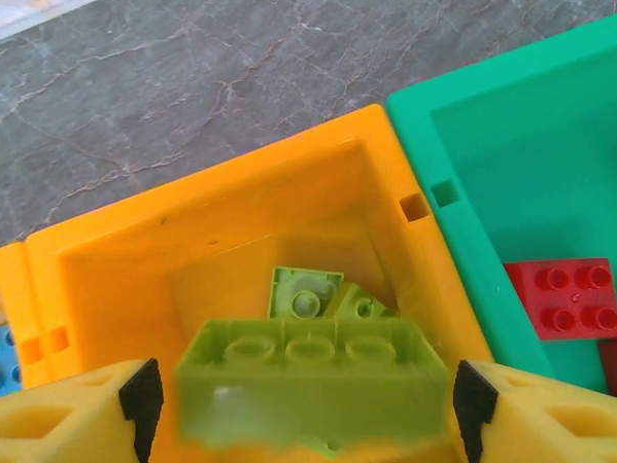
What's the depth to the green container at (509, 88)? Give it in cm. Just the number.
12.4
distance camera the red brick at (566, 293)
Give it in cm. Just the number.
16.3
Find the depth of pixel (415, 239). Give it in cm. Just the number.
11.6
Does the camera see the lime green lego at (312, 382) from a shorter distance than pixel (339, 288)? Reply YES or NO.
YES
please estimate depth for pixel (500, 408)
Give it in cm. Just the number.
7.5
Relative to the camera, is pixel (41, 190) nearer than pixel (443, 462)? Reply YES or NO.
NO
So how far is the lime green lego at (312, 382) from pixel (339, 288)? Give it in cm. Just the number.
8.3
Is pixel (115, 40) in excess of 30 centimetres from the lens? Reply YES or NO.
NO
